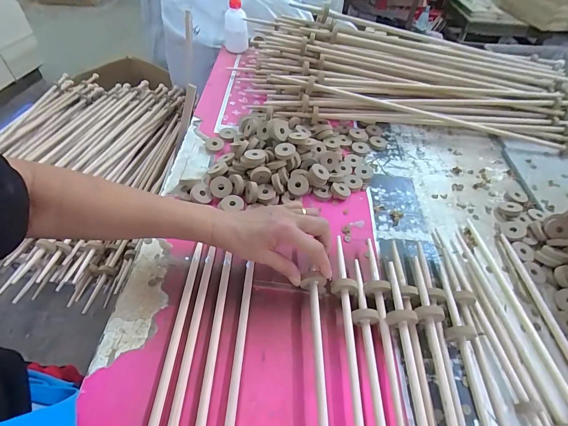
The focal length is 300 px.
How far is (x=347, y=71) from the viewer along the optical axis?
0.64 meters

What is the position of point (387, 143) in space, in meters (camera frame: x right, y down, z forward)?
(0.213, -0.143, 0.628)

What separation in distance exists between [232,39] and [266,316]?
0.77 metres

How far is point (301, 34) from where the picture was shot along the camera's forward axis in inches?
25.50

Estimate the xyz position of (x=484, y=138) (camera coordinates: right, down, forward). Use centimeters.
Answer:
(43.9, -16.3, 66.6)

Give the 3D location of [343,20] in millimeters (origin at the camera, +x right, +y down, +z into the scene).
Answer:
(125, -407, 644)

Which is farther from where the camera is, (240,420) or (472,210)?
(472,210)

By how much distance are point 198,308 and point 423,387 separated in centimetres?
27.9

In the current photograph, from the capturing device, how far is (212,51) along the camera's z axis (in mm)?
900

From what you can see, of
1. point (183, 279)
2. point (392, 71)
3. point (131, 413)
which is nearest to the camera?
point (131, 413)

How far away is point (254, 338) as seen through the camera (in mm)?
369

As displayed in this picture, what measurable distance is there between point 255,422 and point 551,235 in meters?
0.52

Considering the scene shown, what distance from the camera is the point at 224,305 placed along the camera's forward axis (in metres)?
0.39

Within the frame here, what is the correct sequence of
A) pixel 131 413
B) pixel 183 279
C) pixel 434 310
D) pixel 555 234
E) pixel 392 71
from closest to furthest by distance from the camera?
1. pixel 131 413
2. pixel 434 310
3. pixel 183 279
4. pixel 555 234
5. pixel 392 71

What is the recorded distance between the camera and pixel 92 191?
1.085ft

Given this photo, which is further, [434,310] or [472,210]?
[472,210]

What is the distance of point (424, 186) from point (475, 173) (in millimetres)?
118

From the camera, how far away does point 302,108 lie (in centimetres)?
61.7

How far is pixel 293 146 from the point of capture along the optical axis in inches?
20.45

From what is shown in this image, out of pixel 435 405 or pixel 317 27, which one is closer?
pixel 435 405

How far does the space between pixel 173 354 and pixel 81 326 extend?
854 millimetres

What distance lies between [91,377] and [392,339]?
1.142 feet

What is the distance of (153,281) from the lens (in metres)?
0.40
